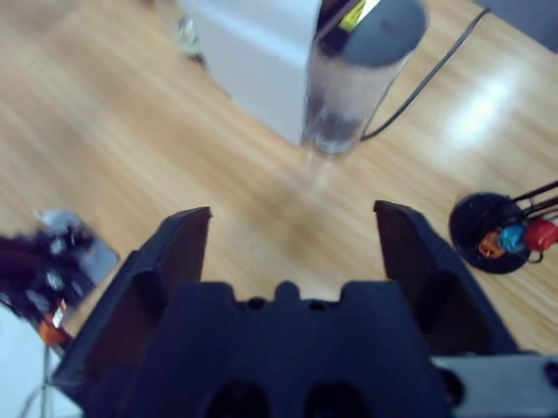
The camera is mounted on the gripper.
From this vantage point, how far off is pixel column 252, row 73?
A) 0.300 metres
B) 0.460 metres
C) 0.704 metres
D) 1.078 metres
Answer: A
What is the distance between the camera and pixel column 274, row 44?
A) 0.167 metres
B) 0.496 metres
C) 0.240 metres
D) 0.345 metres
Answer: C
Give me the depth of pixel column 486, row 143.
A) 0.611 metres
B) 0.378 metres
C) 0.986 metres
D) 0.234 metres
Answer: B
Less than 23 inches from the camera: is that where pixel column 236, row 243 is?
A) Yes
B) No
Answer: A
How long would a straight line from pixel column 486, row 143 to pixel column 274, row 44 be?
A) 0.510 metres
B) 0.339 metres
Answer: B
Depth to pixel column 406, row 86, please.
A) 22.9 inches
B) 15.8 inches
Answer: B
